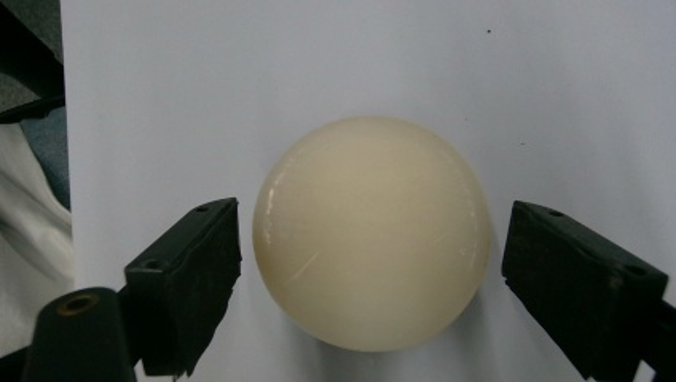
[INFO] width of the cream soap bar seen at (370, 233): 6.1 centimetres
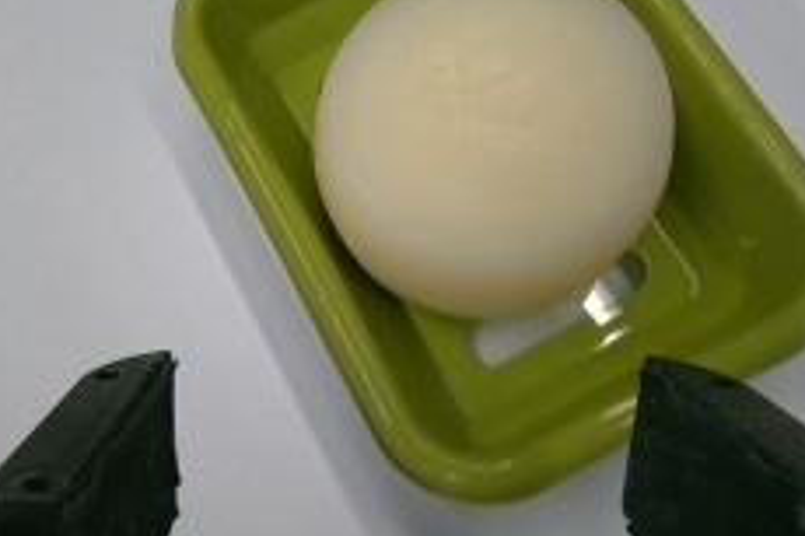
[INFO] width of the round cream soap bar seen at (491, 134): 6.7 centimetres
